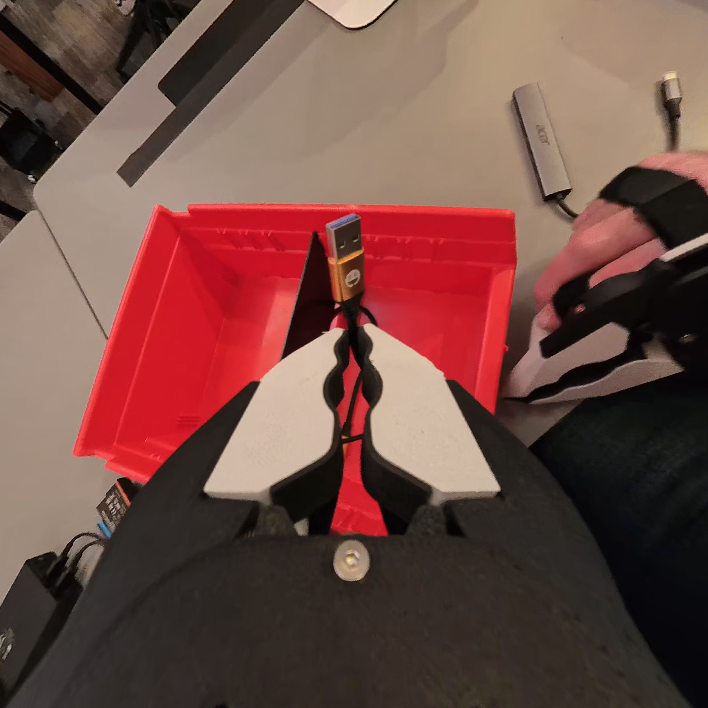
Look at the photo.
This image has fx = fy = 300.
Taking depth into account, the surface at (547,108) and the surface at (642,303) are 26 cm apart.
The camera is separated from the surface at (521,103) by 28 cm.
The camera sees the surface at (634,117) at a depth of 26 cm.
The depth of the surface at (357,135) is 34 cm.
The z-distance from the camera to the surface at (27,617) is 32 cm.
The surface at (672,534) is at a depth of 22 cm.
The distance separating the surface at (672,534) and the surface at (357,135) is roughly 46 cm.
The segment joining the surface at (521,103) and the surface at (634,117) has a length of 9 cm.
